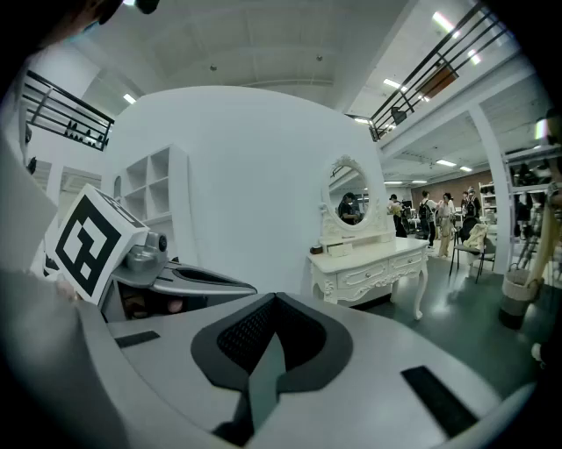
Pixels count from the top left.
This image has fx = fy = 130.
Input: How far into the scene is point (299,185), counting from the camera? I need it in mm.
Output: 1115
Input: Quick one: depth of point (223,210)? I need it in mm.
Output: 1091
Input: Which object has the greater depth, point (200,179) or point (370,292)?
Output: point (370,292)
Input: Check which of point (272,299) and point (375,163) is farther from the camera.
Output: point (375,163)
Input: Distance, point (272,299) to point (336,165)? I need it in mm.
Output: 1264
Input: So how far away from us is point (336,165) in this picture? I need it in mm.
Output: 1071
